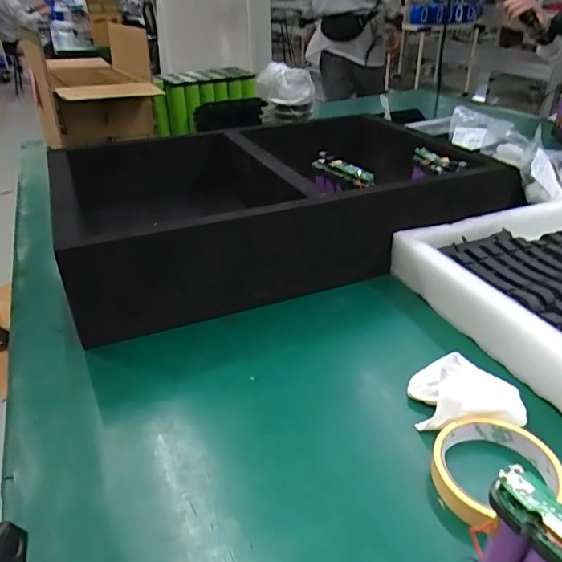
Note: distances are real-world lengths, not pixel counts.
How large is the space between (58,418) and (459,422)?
338mm

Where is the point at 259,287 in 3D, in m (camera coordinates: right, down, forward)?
(-0.024, 0.007, 0.545)

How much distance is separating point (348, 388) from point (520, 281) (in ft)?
0.74

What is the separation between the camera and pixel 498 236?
0.60m

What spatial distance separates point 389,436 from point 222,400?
14.7cm

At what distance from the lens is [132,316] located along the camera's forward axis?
1.624 feet

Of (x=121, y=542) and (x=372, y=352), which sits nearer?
(x=121, y=542)

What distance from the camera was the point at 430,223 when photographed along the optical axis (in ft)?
1.98

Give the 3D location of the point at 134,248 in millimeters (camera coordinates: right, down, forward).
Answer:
(-135, -30, 442)

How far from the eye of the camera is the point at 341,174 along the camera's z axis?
668 mm

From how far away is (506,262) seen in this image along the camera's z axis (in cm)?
54.8

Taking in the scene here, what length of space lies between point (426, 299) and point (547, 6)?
1.14 meters

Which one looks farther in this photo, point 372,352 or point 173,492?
point 372,352

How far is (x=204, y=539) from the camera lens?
1.065 ft

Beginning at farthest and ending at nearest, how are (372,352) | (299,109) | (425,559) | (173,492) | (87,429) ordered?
(299,109) > (372,352) > (87,429) > (173,492) > (425,559)

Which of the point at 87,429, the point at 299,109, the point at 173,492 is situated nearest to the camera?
the point at 173,492

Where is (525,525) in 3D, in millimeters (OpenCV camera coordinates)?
(125, 125, 246)

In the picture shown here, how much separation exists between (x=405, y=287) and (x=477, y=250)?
0.09m

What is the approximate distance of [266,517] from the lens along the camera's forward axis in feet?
1.11

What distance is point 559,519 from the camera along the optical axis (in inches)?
9.25

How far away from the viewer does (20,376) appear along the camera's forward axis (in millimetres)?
470

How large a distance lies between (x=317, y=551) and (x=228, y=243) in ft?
0.94

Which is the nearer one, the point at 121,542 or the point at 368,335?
the point at 121,542
